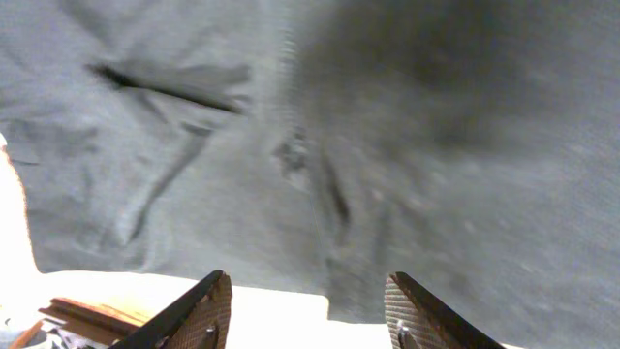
the surface at 402,100 ↔ the surface at 454,159 distance: 0.037 meters.
depth of the surface at 390,140: 0.150 meters.
farther item, the surface at 402,100 vs the surface at 421,213: The surface at 421,213.
closer to viewer the surface at 549,233 vs the surface at 435,38: The surface at 435,38.
measured depth of the surface at 387,43: 0.127 meters.
range to the surface at 454,159: 0.144 meters.
point-to-point distance the surface at 387,43–the surface at 549,233: 0.115 meters.
